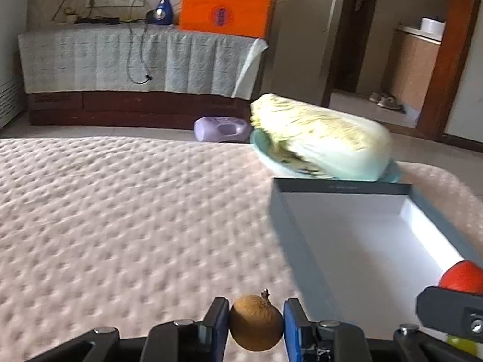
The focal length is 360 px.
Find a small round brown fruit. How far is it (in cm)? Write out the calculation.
Pixel: (256, 324)
Edges: (248, 295), (264, 351)
Size in the image = sqrt((264 - 248)**2 + (351 - 295)**2) = 58 px
Actual size ~ 2.4 cm
Distance from the camera = focal length * actual size / size in the image = 360 * 2.4 / 58 = 14.9 cm
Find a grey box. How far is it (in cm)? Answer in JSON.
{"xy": [359, 210], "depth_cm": 39.1}
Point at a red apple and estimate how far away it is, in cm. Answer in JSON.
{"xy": [466, 278], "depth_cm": 14.0}
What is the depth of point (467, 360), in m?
0.073
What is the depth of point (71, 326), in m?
0.221
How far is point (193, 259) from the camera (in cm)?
30.2
